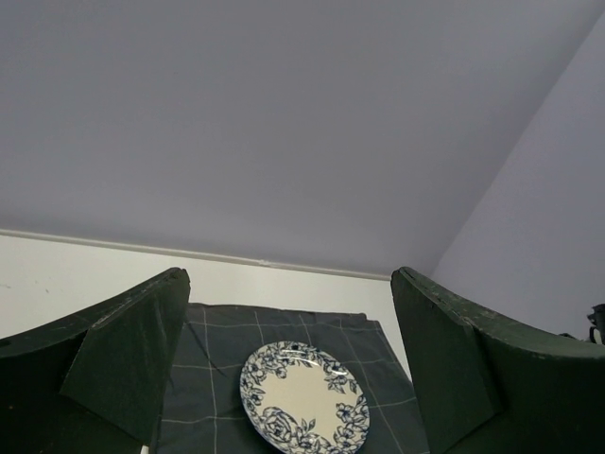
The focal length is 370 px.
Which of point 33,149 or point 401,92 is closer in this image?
point 33,149

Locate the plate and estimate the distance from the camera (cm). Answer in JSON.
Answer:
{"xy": [302, 398], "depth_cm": 58.0}

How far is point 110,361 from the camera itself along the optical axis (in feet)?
0.298

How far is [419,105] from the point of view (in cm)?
79.8

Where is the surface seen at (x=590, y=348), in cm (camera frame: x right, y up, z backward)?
(5.1, -2.1, -6.5)

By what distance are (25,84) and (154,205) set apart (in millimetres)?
277

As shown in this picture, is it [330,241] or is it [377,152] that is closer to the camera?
[377,152]

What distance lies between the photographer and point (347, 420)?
57.6 cm

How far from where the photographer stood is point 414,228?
1.010 m

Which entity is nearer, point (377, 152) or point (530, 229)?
point (377, 152)

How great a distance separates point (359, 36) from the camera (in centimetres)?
67.3

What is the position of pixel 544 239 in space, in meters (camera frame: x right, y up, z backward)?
(0.562, -0.018, -0.862)

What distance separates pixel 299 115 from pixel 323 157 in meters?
0.110

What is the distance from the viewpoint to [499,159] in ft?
3.167

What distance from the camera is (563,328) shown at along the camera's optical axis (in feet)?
2.624

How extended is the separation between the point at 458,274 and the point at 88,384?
3.607 ft

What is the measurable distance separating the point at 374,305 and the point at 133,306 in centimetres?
85.6

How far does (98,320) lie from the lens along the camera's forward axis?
0.090 m
